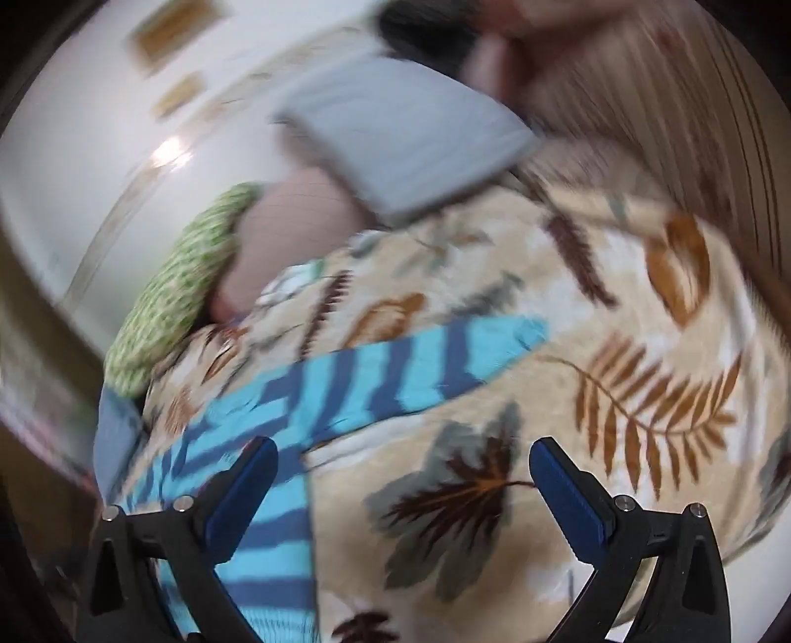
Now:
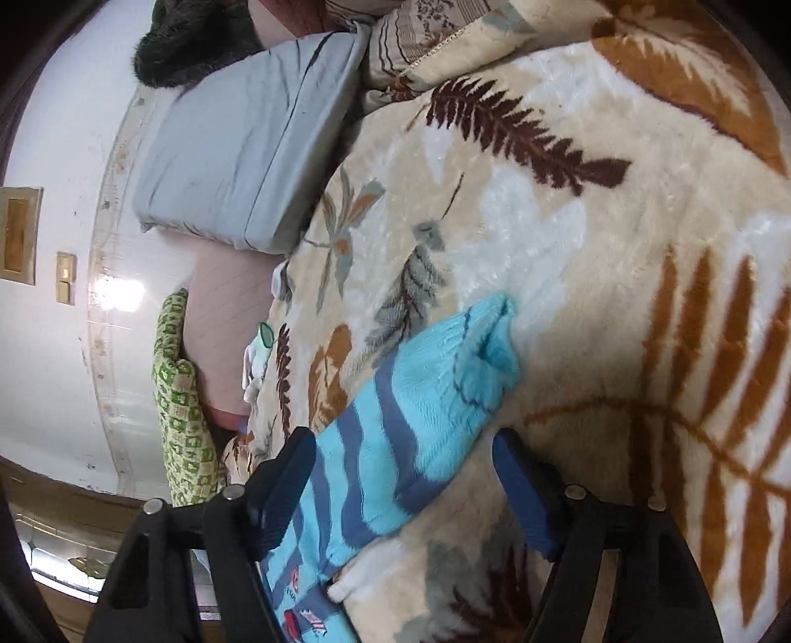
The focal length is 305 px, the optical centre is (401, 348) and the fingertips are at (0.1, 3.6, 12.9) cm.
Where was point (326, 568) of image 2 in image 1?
[321, 433]
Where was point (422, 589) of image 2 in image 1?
[424, 452]
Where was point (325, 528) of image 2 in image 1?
[334, 405]
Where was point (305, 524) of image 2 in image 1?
[305, 401]
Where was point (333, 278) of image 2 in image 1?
[421, 265]
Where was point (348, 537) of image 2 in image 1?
[369, 410]
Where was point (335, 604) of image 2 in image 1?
[310, 465]
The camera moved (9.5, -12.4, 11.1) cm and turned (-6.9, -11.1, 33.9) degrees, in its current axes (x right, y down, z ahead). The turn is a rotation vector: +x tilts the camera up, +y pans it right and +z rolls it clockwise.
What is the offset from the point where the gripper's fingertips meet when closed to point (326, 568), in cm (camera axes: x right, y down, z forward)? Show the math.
Match in image 1: (321, 433)
Lens distortion: too large to triangulate
Depth ≈ 21.6 cm
Right of the camera ≈ -6.8 cm
Down from the camera ≈ 19.7 cm
Offset = (right, down, depth) − fingertips = (-6.8, 19.7, 21.6) − (0.1, 3.6, 12.9) = (-6.9, 16.1, 8.7) cm
Would the fingertips close on that exact spot? no
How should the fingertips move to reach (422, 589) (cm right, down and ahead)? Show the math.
Match in image 1: (424, 452)
Lens distortion: too large to triangulate
Depth ≈ 14.4 cm
Right of the camera ≈ 1.3 cm
Down from the camera ≈ 14.8 cm
Offset = (right, down, depth) − fingertips = (1.3, 14.8, 14.4) − (0.1, 3.6, 12.9) = (1.2, 11.2, 1.5) cm
Would the fingertips close on that exact spot? no
